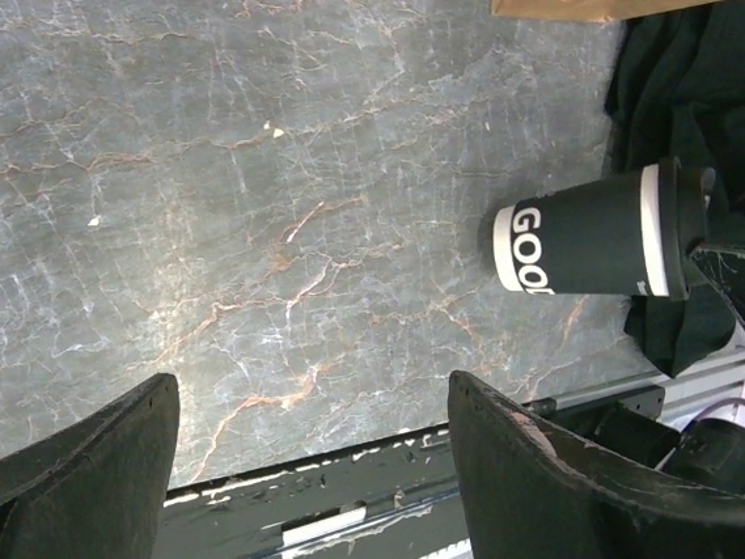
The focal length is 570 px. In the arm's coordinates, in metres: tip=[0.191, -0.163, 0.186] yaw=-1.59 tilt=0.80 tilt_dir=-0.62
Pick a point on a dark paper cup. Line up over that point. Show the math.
Dark paper cup: at (600, 238)
Going straight down, the gripper lands at: (143, 279)
Error right in the picture ~ 0.254 m
Error up in the picture ~ 0.013 m
Picture right, in the arm's axes = (cos(yaw), sin(yaw)) = (cos(-1.59), sin(-1.59)) = (-0.019, -1.000)
Picture up, in the arm's axes = (-sin(yaw), cos(yaw)) = (1.000, -0.019)
Move = error right * picture right + error up * picture up = 0.254 * (-0.019, -1.000) + 0.013 * (1.000, -0.019) = (0.008, -0.254) m
New position = tip + move = (0.191, -0.163) + (0.008, -0.254) = (0.199, -0.417) m
Distance to move = sqrt(0.008**2 + (-0.254)**2) = 0.254 m
Lined up before the move (within 0.02 m)? 0.254 >= 0.02, so no
